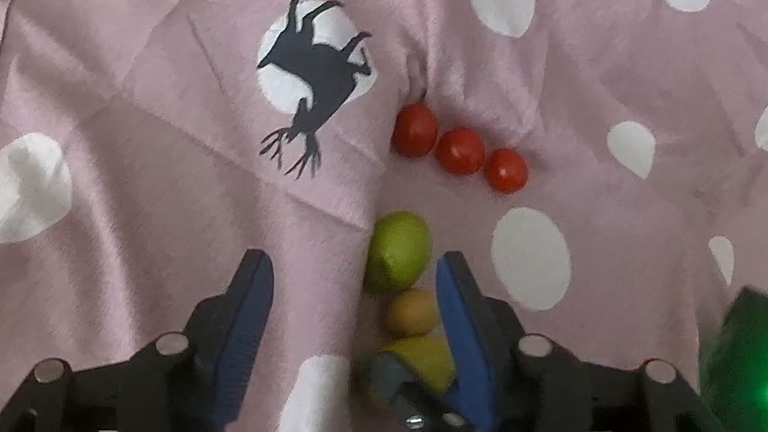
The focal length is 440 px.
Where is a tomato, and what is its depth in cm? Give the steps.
Position in the image: (459, 149)
Edges: (437, 143), (485, 159)
Apparent span = sqrt((485 - 437)**2 + (159 - 143)**2) = 51 px
Actual span ~ 3.1 cm
Depth = focal length * actual span / apparent span = 440 * 3.1 / 51 = 26.7 cm
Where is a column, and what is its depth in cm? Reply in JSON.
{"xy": [400, 260], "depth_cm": 18.9}
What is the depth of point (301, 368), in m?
0.153
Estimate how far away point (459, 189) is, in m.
0.260
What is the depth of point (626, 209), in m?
0.291
